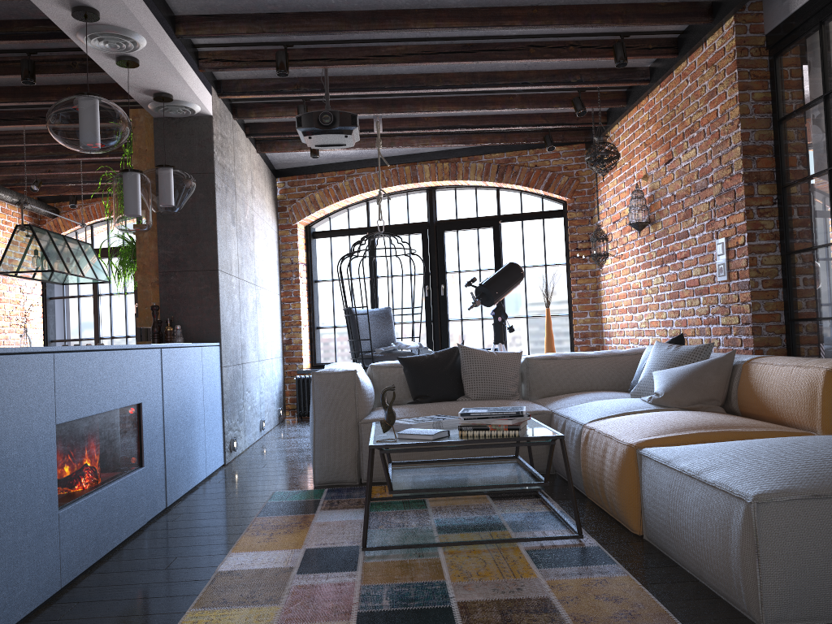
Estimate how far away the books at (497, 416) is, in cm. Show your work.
Edge pixels: (458, 414), (526, 412)
Real size ≈ 27.8 cm
Size in pixels = √((526 - 458)² + (414 - 412)²) = 68 px
Focal length ≈ 720 px
Depth = focal length × real size / size in pixels = 720 × 27.8 / 68 = 294.4 cm
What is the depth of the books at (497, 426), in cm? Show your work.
Edge pixels: (459, 425), (527, 424)
Real size ≈ 28.0 cm
Size in pixels = √((527 - 459)² + (425 - 424)²) = 68 px
Depth = focal length × real size / size in pixels = 720 × 28.0 / 68 = 296.5 cm
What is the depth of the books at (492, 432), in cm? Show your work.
Edge pixels: (458, 433), (525, 431)
Real size ≈ 27.6 cm
Size in pixels = √((525 - 458)² + (433 - 431)²) = 67 px
Depth = focal length × real size / size in pixels = 720 × 27.6 / 67 = 296.6 cm
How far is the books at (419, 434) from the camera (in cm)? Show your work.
Edge pixels: (396, 434), (449, 434)
Real size ≈ 21.4 cm
Size in pixels = 449 - 396 = 53 px
Depth = focal length × real size / size in pixels = 720 × 21.4 / 53 = 290.7 cm
